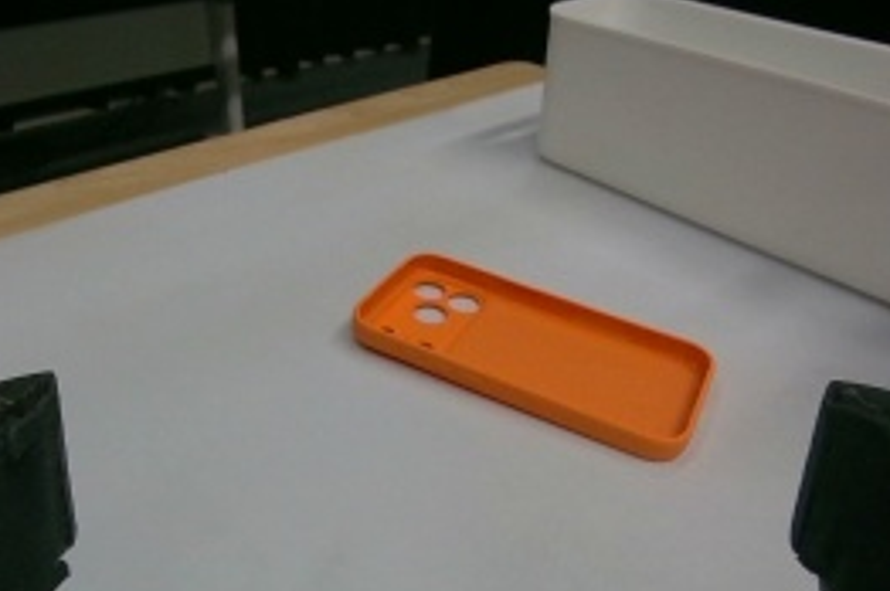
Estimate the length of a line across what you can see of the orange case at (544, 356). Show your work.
Physical span ≈ 15.6 cm
Edge pixels: (368, 295), (699, 410)
Span in pixels = √((699 − 368)² + (410 − 295)²) = 350 px
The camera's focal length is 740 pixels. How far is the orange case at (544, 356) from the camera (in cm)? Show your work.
Depth = focal length × physical span / span in pixels = 740 × 15.6 / 350 = 33.0 cm
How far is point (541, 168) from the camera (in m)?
0.49
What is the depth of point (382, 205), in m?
0.45
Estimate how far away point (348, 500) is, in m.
0.27
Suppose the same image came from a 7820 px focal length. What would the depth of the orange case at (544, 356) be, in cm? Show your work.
Depth = focal length × physical span / span in pixels = 7820 × 15.6 / 350 = 348.5 cm
